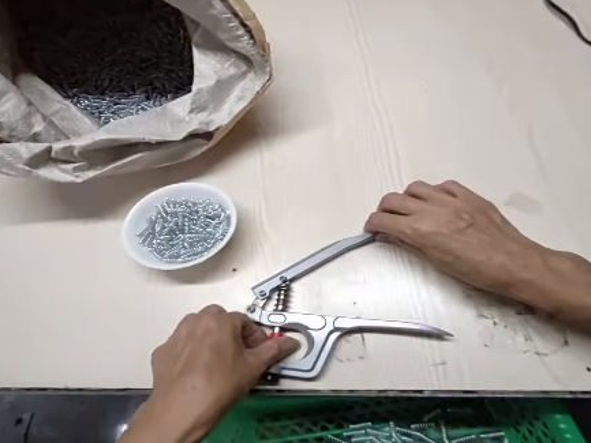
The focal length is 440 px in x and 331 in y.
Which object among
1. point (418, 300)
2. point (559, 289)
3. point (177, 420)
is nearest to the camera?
point (177, 420)

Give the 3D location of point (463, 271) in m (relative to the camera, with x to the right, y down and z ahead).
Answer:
(0.116, 0.045, 0.329)

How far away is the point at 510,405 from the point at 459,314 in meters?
0.131

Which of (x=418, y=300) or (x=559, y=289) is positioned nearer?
(x=559, y=289)

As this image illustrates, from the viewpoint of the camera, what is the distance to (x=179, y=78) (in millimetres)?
505

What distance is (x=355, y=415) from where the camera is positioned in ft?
1.419

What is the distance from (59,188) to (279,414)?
1.348ft

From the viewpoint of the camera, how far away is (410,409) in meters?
0.431

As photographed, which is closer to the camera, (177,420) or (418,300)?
(177,420)

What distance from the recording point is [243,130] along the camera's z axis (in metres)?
0.504

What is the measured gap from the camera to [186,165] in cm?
48.8

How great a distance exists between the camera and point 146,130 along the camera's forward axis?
1.313 ft

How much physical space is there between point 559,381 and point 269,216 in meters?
0.273

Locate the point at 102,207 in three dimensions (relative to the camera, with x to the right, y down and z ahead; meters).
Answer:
(-0.228, -0.023, 0.495)

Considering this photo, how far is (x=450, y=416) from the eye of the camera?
424 mm

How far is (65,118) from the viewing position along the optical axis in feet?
1.462

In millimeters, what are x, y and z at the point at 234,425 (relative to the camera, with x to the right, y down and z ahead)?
(-59, 247, 427)

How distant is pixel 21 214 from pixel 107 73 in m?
0.255

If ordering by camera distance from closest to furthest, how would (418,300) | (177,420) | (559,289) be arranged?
(177,420)
(559,289)
(418,300)

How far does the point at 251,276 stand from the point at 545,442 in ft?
0.910

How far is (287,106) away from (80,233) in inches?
12.22

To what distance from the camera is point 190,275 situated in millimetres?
420
